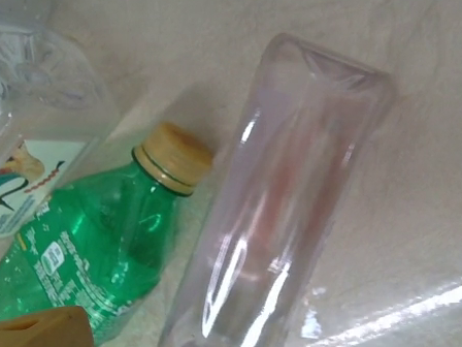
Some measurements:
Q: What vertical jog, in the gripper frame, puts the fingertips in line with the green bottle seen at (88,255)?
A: 33 mm down.
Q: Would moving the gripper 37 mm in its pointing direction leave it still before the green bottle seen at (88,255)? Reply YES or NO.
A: YES.
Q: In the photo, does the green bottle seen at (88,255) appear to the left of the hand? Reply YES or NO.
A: YES.
